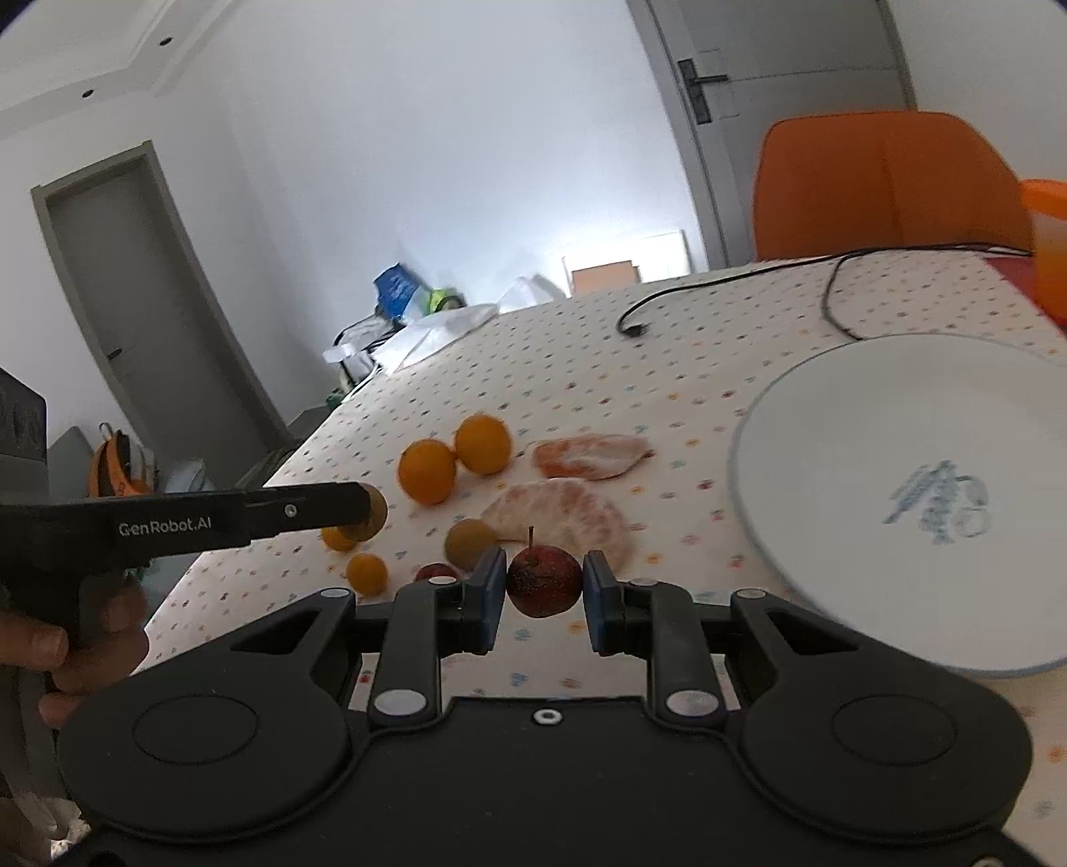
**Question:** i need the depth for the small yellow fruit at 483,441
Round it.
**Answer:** About 12 in from the camera.

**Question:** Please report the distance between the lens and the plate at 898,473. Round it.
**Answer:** 8 in from the camera.

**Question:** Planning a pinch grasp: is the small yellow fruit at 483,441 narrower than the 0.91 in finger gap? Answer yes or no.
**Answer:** no

